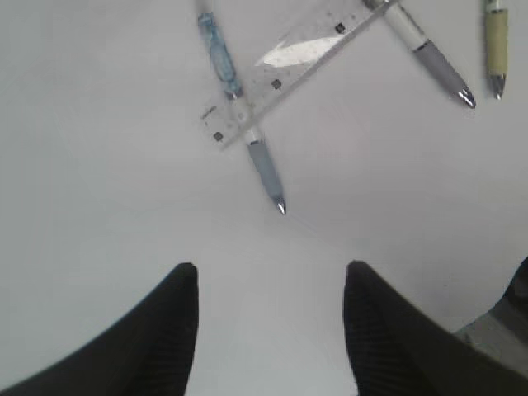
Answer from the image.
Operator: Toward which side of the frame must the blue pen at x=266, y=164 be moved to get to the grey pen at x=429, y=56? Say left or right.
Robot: right
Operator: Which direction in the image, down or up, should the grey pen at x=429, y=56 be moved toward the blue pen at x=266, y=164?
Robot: down
